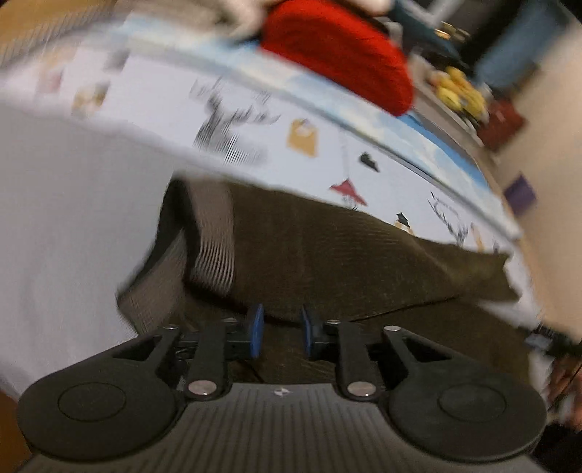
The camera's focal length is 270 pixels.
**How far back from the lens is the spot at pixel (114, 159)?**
About 0.264 m.

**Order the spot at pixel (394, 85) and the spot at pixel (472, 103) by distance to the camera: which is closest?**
The spot at pixel (394, 85).

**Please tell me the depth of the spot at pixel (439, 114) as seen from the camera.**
About 1.244 m.

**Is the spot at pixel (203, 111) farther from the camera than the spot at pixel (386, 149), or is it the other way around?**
The spot at pixel (386, 149).

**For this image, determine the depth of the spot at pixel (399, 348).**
About 0.079 m.

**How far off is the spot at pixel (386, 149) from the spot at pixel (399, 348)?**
About 0.696 m.

